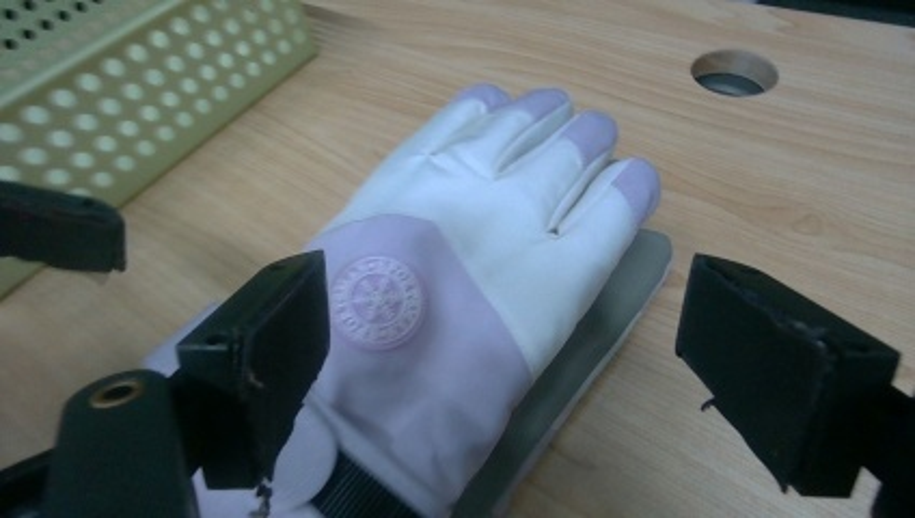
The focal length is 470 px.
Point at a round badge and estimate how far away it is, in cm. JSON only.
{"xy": [374, 301], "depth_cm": 14.1}
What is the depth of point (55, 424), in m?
0.212
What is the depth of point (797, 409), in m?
0.067
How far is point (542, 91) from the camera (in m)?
0.213
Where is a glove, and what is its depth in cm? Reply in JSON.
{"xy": [475, 249], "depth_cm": 15.5}
